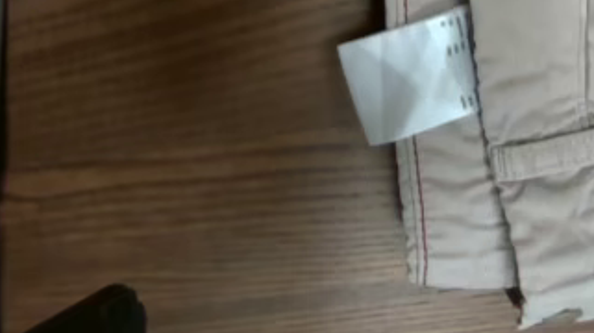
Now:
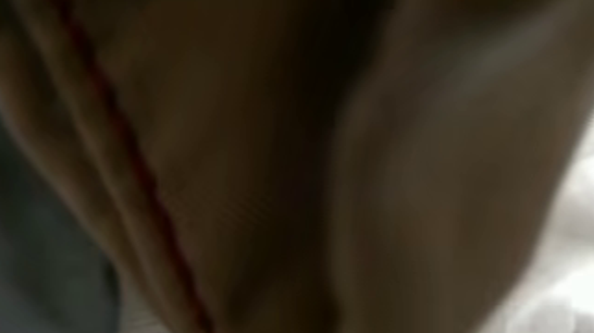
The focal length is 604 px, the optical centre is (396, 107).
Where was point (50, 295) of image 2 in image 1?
out of view
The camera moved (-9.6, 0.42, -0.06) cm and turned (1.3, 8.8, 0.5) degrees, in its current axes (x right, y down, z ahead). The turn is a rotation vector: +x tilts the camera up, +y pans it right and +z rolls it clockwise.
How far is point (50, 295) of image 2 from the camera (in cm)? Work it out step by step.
In image 1: out of view, so can't triangulate
Depth: about 17.8 cm
